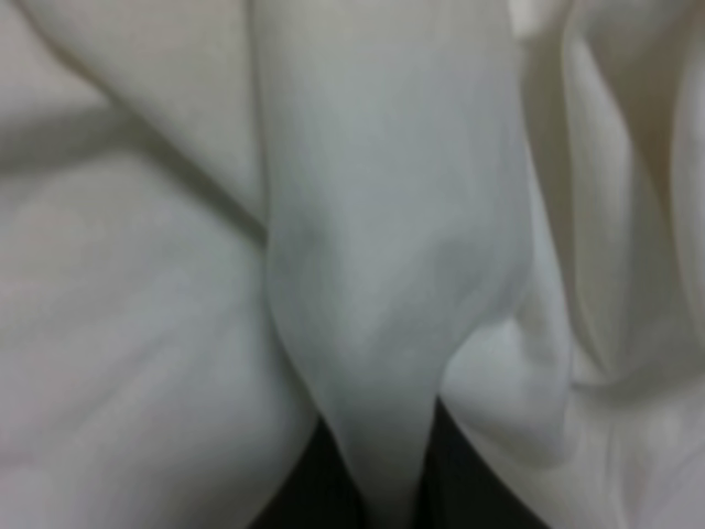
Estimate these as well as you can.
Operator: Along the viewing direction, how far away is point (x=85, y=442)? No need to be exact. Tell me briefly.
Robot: Maybe 10 cm.
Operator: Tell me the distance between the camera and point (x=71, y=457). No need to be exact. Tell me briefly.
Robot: 10 cm, roughly.
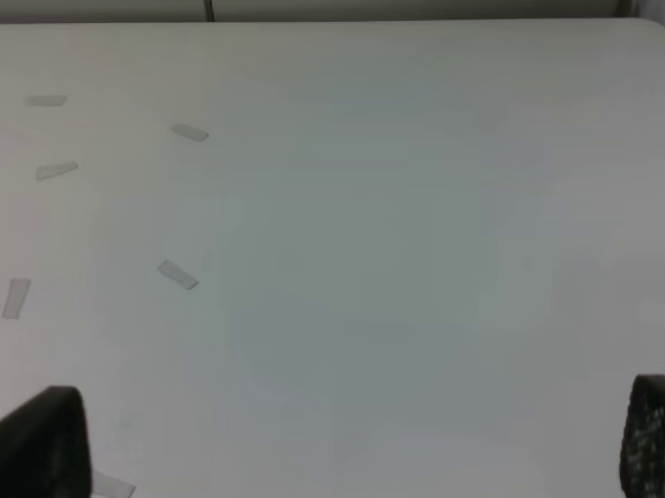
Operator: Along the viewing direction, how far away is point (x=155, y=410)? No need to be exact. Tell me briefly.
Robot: Maybe 39 cm.
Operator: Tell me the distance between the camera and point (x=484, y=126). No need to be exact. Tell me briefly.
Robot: 56 cm, roughly.
